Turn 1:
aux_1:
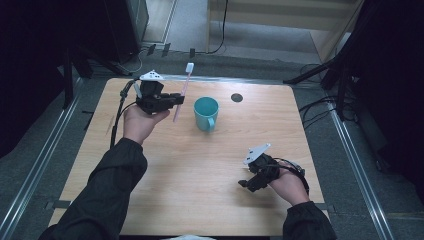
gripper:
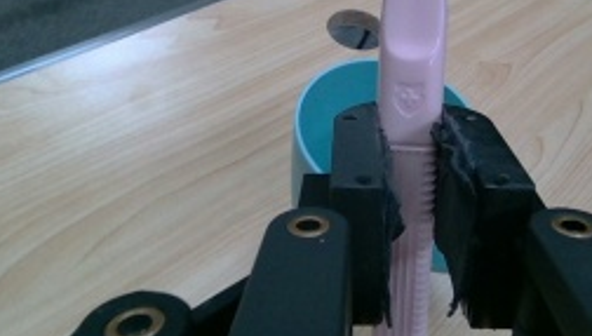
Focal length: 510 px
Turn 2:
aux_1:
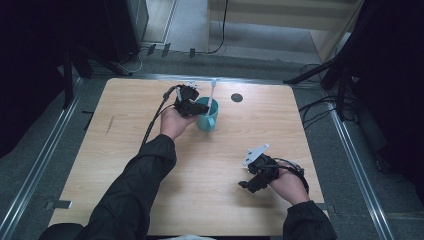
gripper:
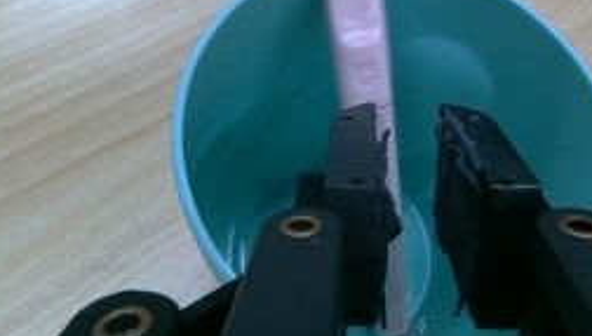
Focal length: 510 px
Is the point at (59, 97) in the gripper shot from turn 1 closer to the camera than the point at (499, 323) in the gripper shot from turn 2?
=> No.
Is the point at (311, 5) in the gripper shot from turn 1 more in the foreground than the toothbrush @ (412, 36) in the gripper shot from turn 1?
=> No.
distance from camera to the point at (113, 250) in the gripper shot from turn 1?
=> 0.290 m.
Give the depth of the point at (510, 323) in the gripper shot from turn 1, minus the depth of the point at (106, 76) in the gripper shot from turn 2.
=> -0.125 m.
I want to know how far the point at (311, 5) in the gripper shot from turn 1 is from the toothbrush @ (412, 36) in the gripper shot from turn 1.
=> 0.353 m.
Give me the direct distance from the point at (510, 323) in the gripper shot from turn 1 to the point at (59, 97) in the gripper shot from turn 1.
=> 0.334 m.
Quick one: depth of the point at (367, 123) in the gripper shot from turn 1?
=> 0.098 m.
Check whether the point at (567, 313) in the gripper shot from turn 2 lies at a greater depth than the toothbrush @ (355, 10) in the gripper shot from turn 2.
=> No.
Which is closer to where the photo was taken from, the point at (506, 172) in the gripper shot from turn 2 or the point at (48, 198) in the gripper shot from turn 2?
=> The point at (506, 172) in the gripper shot from turn 2.
